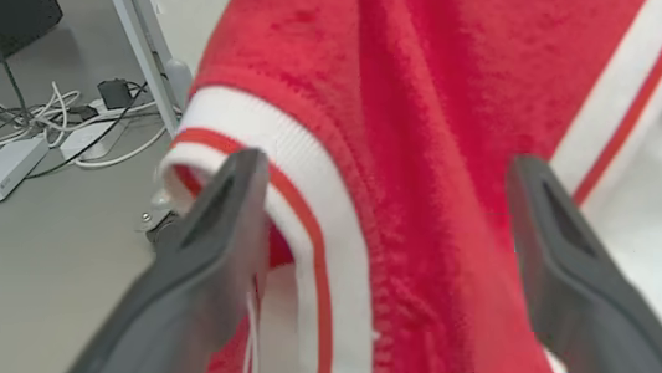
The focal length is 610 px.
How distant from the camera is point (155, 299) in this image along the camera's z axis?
3.06 inches

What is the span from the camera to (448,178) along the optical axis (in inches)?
4.82

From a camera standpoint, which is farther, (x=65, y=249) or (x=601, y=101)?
(x=65, y=249)

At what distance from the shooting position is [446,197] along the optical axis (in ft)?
0.401

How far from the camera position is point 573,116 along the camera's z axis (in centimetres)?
12.8

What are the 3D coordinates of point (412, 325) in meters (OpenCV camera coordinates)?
(0.017, 0.029, 0.128)

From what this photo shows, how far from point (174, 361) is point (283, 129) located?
0.051m

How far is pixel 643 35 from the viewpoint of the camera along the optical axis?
0.415 feet

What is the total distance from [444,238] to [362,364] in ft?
0.102

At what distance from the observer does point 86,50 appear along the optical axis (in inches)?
73.59

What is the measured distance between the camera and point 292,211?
0.115m

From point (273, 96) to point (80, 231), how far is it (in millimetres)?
1064

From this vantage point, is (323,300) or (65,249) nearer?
(323,300)

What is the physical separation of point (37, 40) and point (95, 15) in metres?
0.200

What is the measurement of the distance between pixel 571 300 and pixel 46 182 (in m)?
1.319

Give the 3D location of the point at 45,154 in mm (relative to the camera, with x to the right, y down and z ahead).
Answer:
(-611, -70, 1355)

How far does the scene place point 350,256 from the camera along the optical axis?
12.3cm

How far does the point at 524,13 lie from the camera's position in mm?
126

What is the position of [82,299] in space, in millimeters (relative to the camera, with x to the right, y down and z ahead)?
(-363, 164, 939)

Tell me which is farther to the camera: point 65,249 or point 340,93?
point 65,249
